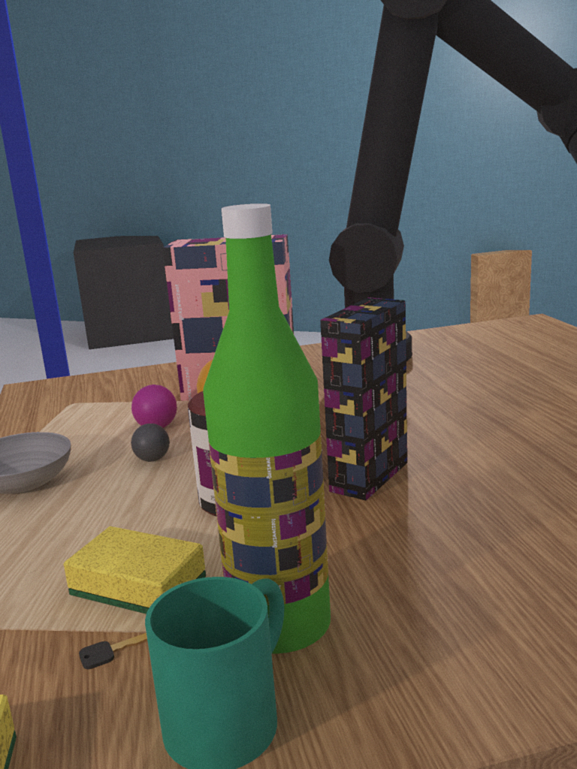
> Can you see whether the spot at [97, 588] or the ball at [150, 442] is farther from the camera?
the ball at [150, 442]
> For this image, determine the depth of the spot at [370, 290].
106.0 centimetres
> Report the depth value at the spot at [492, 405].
92.8 centimetres
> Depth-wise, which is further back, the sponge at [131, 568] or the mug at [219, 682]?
the sponge
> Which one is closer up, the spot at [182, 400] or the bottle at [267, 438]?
the bottle at [267, 438]
